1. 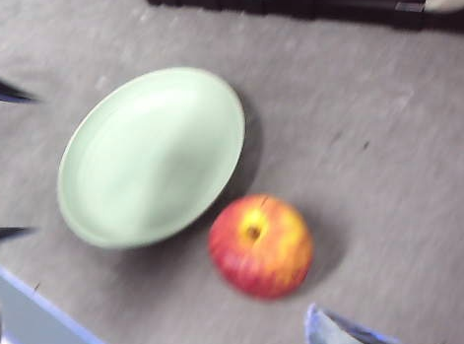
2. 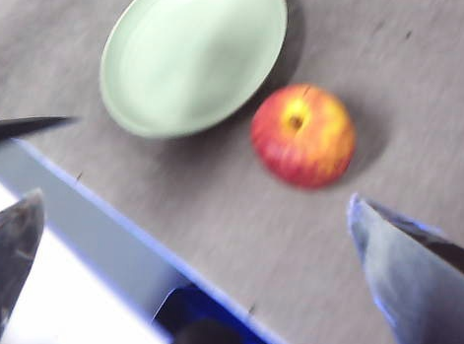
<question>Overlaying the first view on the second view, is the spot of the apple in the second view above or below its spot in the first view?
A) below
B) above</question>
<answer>B</answer>
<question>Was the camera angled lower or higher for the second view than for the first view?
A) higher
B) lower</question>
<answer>B</answer>
